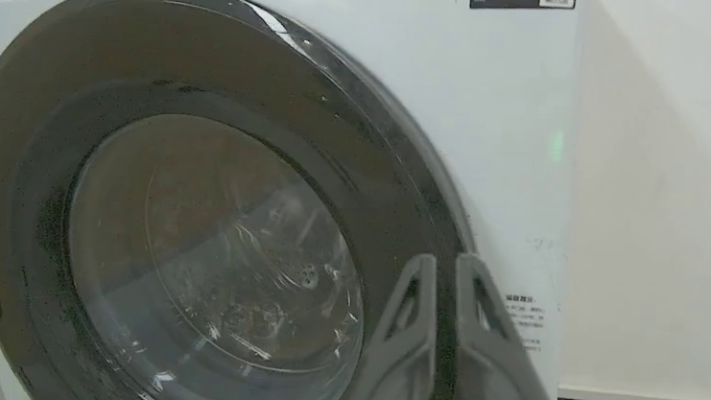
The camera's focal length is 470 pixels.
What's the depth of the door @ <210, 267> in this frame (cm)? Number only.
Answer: 49.2
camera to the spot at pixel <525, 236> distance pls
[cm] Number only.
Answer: 32.0
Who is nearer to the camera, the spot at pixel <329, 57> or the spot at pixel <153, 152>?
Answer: spot at pixel <329, 57>
